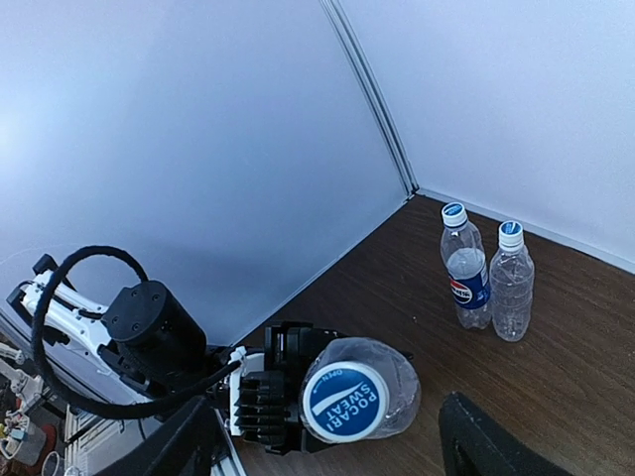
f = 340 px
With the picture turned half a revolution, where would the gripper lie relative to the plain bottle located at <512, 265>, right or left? Right.
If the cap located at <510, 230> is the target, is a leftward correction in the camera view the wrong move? Yes.
